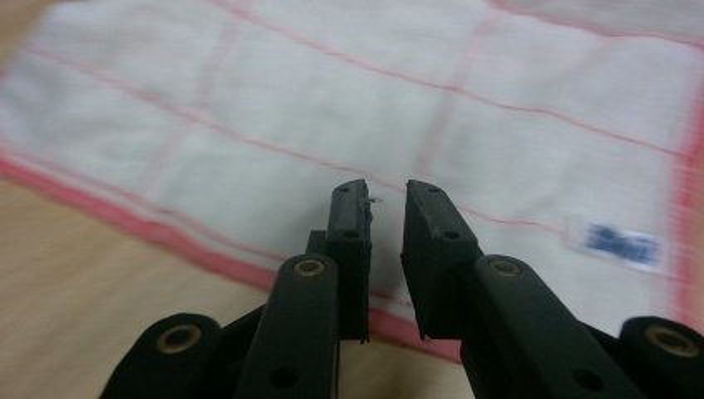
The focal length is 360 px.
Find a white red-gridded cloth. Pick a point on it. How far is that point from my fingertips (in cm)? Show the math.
Where the fingertips would meet: pixel (382, 223), depth ≈ 11.4 cm
White red-gridded cloth: pixel (195, 112), depth ≈ 14.6 cm
Ahead = object depth - fingertip depth = 14.6 - 11.4 = 3.2 cm
Right of the fingertips ≈ -7.3 cm
Down from the fingertips ≈ -4.3 cm
Total distance = sqrt(ahead^2 + right^2 + down^2) = sqrt(3.2^2 + (-7.3)^2 + (-4.3)^2) = 9.1 cm
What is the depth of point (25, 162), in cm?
13.8
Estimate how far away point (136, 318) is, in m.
0.113
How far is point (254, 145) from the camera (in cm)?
13.9
